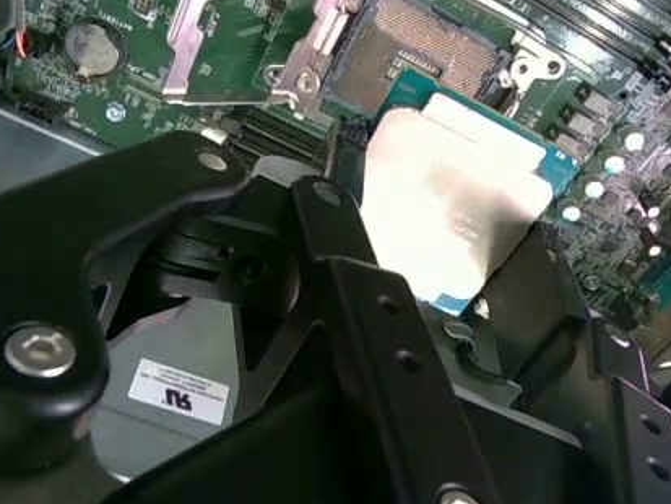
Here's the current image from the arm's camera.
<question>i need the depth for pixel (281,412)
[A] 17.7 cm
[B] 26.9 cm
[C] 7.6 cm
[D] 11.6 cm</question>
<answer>[C] 7.6 cm</answer>
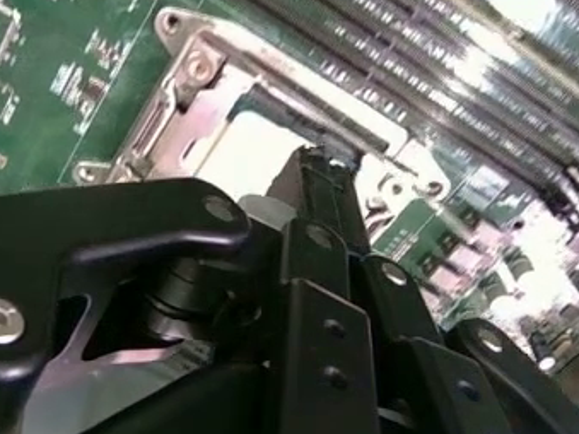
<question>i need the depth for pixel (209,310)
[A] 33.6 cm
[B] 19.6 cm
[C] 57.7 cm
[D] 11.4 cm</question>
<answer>[D] 11.4 cm</answer>
